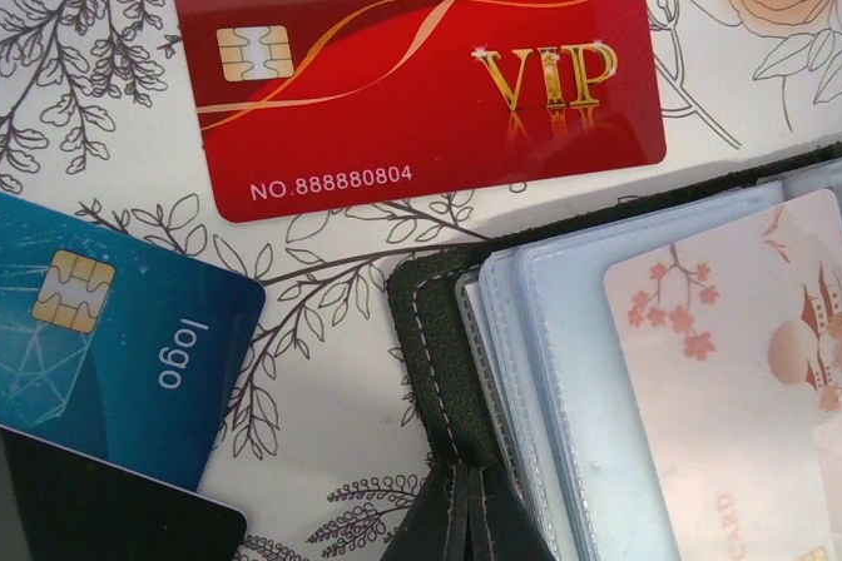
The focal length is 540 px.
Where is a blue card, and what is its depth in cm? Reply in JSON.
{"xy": [90, 328], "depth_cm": 8.2}
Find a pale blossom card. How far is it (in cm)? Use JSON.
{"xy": [736, 303], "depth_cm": 10.0}
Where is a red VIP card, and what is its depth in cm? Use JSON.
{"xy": [374, 100], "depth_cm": 9.3}
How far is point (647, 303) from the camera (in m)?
0.096
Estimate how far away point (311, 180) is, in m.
0.090
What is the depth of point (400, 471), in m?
0.097
